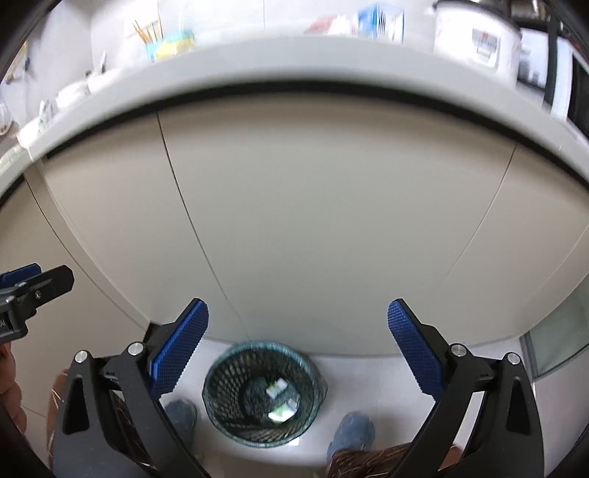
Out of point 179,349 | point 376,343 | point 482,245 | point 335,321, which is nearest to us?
point 179,349

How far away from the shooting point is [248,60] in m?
0.129

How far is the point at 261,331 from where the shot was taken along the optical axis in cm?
53.7

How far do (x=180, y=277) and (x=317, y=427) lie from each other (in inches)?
24.13

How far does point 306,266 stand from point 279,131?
189 mm

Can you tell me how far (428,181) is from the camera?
198 mm

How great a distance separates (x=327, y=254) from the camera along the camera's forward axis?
0.966 feet

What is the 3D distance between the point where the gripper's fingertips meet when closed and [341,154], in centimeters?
13.6

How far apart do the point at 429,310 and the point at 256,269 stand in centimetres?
34.1

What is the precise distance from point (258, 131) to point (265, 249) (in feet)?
0.530

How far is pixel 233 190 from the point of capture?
9.33 inches

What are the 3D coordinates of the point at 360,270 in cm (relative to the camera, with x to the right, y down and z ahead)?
(8.5, 4.4, 31.2)

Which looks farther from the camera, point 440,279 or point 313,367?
point 313,367

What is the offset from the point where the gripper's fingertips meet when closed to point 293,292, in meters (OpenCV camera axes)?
(-0.013, 0.053, 0.247)

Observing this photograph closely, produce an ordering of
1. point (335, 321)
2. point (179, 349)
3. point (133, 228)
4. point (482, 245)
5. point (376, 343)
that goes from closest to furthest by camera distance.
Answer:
point (179, 349) < point (482, 245) < point (133, 228) < point (335, 321) < point (376, 343)

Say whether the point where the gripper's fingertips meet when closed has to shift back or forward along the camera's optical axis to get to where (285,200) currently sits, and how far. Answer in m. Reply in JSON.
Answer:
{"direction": "forward", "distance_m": 0.110}

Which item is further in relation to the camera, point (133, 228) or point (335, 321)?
point (335, 321)

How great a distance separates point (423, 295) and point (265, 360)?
452 millimetres

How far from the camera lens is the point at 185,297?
0.459 m

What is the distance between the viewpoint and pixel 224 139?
19.4 centimetres

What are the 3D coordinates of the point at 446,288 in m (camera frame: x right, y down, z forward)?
(0.251, 0.083, 0.325)

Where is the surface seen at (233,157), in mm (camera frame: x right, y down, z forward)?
(-65, -81, 208)

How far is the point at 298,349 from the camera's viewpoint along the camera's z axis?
61.6 centimetres

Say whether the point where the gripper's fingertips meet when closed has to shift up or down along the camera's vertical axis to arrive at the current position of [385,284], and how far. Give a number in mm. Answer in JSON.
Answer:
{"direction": "down", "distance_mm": 33}

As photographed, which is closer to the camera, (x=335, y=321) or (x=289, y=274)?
(x=289, y=274)

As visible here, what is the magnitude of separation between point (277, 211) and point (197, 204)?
10.2 cm

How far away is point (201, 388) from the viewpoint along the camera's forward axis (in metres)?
0.619
